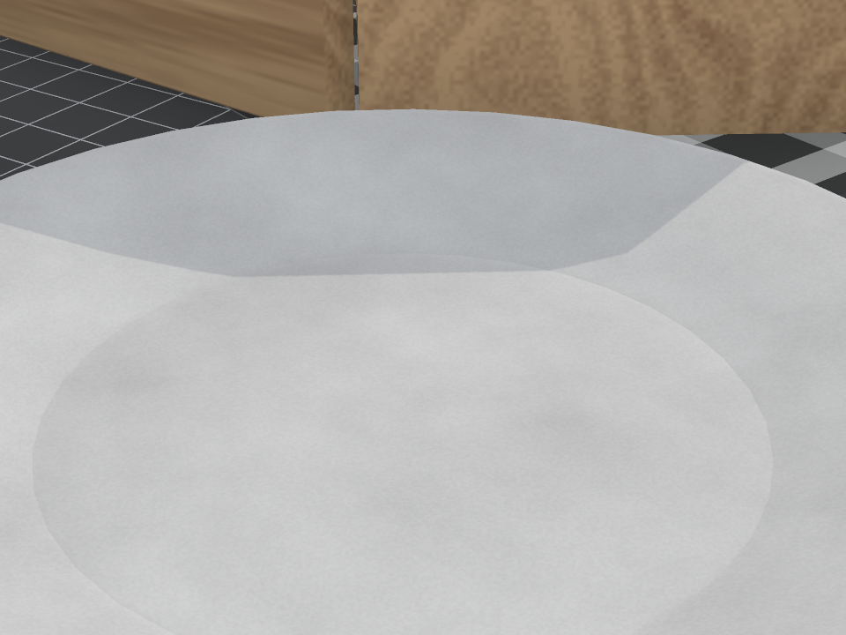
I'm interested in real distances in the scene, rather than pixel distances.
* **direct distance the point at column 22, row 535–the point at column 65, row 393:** 2 in
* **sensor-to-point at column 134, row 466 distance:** 11 in
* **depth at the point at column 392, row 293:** 14 in
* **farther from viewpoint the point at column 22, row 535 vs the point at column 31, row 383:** the point at column 31, row 383
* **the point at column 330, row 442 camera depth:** 11 in
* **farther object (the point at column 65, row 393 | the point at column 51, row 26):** the point at column 51, row 26
